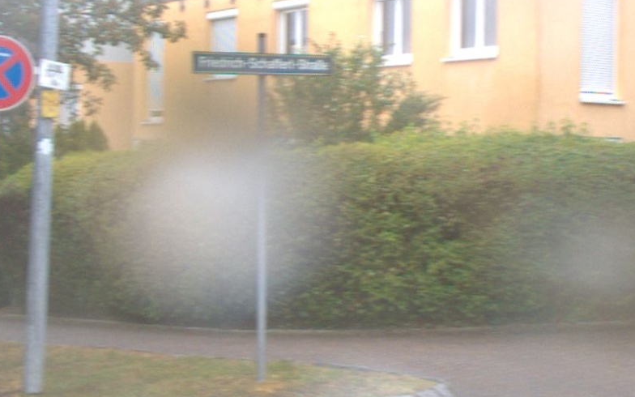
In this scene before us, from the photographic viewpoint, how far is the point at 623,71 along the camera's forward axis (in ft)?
72.9

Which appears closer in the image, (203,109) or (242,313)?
(242,313)

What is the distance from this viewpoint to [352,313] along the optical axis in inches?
637

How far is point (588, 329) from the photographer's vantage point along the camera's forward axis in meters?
14.3

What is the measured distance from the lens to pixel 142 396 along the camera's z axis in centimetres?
957

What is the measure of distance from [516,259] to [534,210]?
59cm

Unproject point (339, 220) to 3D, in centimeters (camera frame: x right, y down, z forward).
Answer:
(28, 26, 1596)

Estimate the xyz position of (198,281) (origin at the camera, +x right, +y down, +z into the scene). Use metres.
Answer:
(-1.58, 1.05, 17.45)

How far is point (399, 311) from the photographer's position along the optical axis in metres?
16.0

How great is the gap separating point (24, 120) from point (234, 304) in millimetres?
4857

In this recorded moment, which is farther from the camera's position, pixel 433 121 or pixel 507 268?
pixel 433 121

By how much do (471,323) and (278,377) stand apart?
6.20m

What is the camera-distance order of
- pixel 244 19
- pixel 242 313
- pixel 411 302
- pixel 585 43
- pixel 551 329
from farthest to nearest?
pixel 244 19 > pixel 585 43 > pixel 242 313 > pixel 411 302 > pixel 551 329

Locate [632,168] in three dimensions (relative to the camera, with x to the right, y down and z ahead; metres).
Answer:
(3.58, -0.32, 14.72)

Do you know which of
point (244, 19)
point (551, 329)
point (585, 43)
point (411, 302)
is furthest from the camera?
point (244, 19)

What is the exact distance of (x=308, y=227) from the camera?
16.1 meters

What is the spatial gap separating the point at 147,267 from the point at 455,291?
500 cm

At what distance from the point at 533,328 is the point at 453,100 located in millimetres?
8716

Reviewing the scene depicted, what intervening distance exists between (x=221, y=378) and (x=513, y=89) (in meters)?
12.7

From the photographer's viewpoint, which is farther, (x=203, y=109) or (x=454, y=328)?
(x=203, y=109)

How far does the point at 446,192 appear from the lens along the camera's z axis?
1506 centimetres

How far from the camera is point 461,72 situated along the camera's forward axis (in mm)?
22712

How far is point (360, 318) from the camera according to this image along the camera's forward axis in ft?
53.3
